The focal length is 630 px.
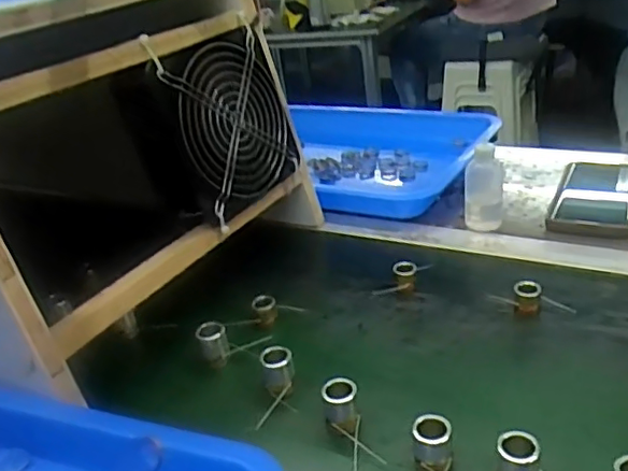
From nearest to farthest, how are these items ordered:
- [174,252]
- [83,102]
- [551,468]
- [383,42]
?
[551,468], [174,252], [83,102], [383,42]

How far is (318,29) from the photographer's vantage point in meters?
2.099

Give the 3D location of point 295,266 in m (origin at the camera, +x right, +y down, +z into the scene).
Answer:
(-0.019, 0.031, 0.645)

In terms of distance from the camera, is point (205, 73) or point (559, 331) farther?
point (205, 73)

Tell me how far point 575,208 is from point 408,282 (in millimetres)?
202

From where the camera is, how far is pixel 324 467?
0.392 m

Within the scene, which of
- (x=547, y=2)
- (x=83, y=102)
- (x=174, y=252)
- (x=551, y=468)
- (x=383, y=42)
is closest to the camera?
(x=551, y=468)

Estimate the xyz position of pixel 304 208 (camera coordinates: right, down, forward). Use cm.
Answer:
(-0.9, -2.8, 65.6)

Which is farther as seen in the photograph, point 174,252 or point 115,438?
point 174,252

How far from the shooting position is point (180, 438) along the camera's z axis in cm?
37.3

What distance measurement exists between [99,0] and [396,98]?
195.1cm

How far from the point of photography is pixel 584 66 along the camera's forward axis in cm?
254.9

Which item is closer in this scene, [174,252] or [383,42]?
[174,252]

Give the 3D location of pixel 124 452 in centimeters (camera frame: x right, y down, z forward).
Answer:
(-11.3, 12.9, 37.8)

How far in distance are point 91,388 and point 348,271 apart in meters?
0.245

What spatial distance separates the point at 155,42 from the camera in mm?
506

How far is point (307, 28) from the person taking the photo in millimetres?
2173

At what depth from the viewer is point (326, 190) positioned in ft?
2.275

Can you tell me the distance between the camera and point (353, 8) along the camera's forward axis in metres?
2.155

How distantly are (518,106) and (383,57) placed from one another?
0.508 metres

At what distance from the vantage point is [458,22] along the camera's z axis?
2.023m

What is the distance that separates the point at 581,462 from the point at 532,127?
1.971m

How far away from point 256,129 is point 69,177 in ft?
0.584
